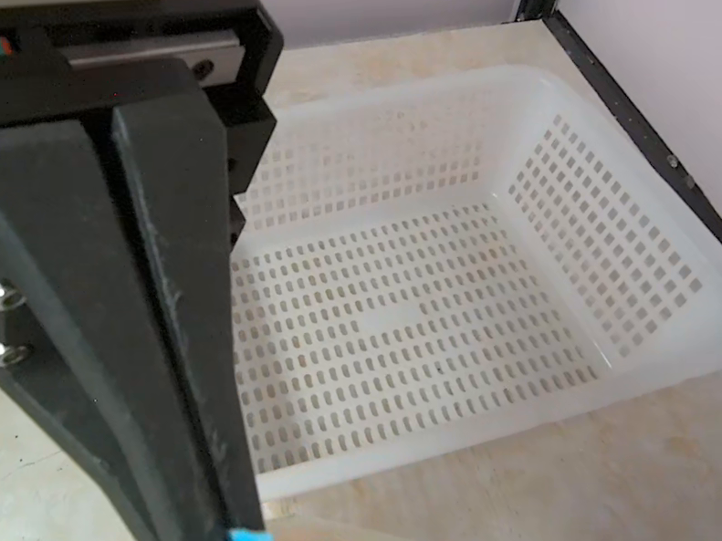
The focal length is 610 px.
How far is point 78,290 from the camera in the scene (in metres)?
0.087

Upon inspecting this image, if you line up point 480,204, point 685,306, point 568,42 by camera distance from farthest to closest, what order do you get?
point 568,42
point 480,204
point 685,306

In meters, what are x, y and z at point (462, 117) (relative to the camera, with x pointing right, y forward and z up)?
(0.077, 0.523, 0.119)

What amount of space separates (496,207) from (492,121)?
0.238ft

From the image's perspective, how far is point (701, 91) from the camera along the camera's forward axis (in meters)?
0.621

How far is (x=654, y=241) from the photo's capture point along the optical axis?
45.1cm

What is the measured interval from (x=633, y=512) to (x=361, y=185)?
287 millimetres

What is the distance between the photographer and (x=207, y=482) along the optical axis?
3.71 inches

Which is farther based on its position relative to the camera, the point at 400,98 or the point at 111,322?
the point at 400,98

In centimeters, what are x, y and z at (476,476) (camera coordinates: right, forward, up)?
(7.1, 43.3, -12.7)

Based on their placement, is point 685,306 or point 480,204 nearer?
point 685,306

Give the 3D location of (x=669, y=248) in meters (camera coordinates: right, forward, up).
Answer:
(0.194, 0.443, 0.015)

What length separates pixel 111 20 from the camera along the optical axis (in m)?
0.106

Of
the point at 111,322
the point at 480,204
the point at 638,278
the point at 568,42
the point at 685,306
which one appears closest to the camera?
the point at 111,322

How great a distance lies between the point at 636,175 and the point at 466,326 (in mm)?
151

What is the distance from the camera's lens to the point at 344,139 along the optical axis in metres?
0.492

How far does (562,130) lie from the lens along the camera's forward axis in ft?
1.670

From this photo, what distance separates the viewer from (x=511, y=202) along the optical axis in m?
0.561

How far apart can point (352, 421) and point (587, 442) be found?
159 millimetres

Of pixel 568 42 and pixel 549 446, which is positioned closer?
pixel 549 446

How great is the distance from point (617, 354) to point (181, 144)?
1.441 feet

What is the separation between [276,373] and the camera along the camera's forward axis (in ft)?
1.482

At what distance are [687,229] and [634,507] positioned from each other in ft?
0.558
